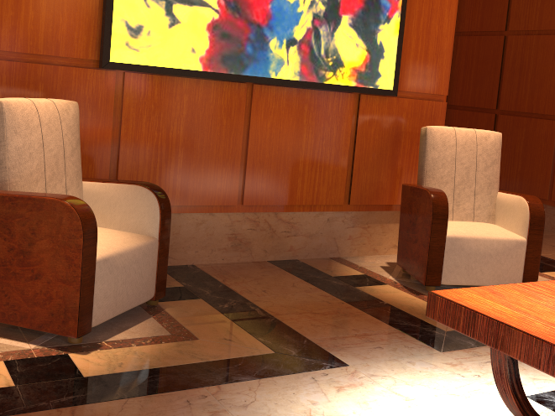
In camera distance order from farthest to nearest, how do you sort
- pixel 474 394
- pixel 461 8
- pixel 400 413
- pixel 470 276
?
1. pixel 461 8
2. pixel 470 276
3. pixel 474 394
4. pixel 400 413

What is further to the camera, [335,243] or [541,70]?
[541,70]

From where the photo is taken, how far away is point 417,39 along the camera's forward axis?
5.04 metres

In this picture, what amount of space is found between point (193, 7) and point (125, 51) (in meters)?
0.47

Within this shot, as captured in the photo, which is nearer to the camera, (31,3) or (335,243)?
(31,3)

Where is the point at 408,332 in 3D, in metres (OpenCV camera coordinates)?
(0.64, 0.60, 3.62)

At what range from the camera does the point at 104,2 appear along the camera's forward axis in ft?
13.0

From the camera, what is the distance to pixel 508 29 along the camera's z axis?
7302mm

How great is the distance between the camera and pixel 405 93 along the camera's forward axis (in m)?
5.11

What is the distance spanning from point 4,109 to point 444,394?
2154 millimetres

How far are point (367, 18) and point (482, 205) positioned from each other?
4.68 ft

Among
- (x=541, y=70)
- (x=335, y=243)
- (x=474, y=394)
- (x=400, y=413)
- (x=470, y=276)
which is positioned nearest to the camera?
(x=400, y=413)

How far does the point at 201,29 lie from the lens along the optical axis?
4.22m

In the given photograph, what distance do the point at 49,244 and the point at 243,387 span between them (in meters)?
0.98

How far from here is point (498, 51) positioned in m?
7.40

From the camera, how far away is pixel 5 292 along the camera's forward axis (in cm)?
318

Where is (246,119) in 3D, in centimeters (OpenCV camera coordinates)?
(-19, -54, 456)

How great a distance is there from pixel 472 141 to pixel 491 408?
7.58ft

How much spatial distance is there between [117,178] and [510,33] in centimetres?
472

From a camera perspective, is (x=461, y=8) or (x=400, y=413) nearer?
(x=400, y=413)

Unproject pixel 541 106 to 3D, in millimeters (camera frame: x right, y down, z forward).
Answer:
(2526, -971, 6920)

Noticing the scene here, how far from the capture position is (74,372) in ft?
9.40

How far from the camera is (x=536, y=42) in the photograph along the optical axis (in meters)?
6.96
